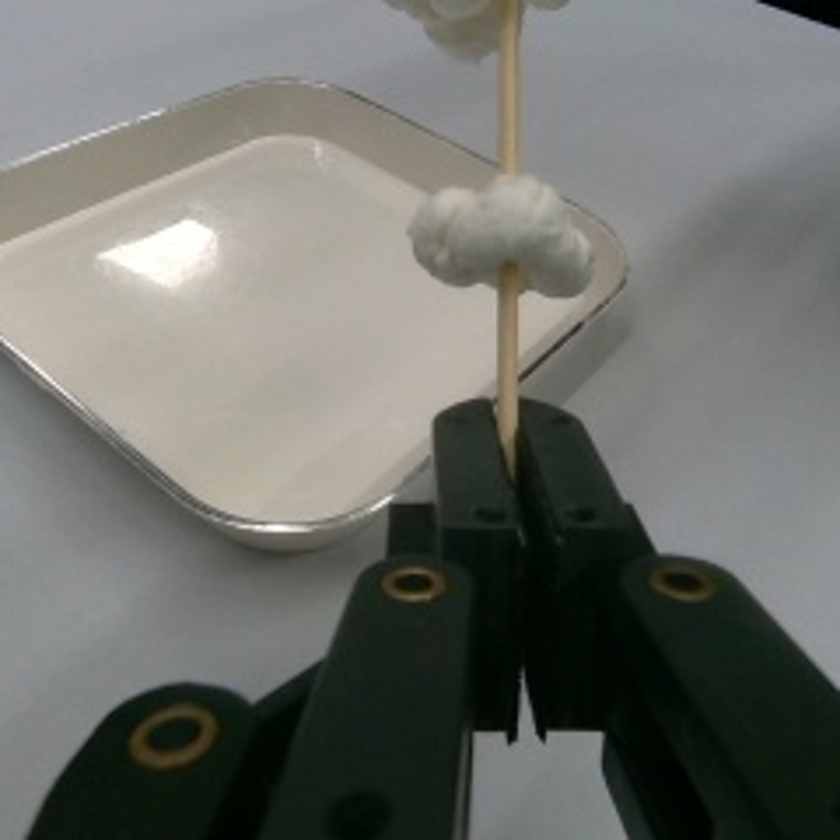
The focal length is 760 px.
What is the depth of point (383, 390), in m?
0.192
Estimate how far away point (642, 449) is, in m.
0.193
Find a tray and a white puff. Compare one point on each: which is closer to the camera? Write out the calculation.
Tray: pixel (180, 264), depth ≈ 21.6 cm
White puff: pixel (498, 225), depth ≈ 9.8 cm
Depths: 9.8 < 21.6
Answer: white puff
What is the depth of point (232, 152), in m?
0.259
